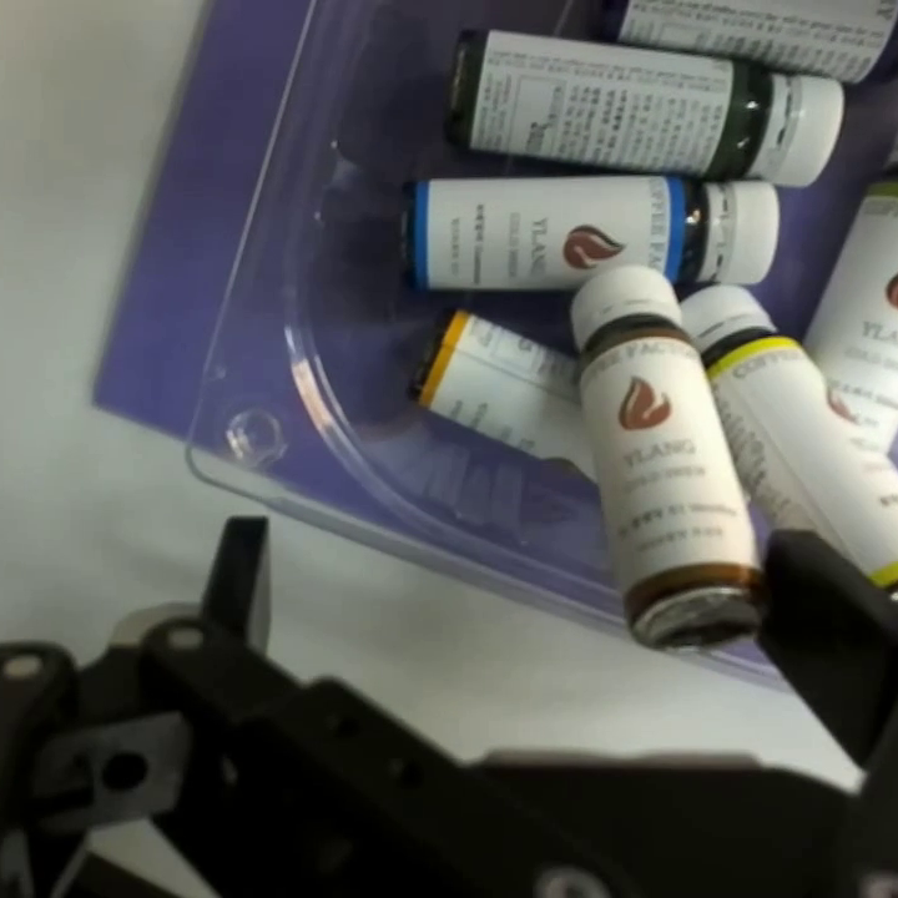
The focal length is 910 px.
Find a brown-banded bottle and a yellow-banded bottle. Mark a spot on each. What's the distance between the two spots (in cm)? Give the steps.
Brown-banded bottle: at (667, 462), depth ~ 16.4 cm
Yellow-banded bottle: at (867, 500), depth ~ 16.1 cm
Offset across the image ~ 3.4 cm
Depth offset = 16.4 - 16.1 = 0.3 cm
Distance = sqrt(offset across the image**2 + depth offset**2) = sqrt(3.4**2 + 0.3**2) = 3.4 cm
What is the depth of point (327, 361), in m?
0.230
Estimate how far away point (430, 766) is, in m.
0.086
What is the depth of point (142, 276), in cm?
23.4
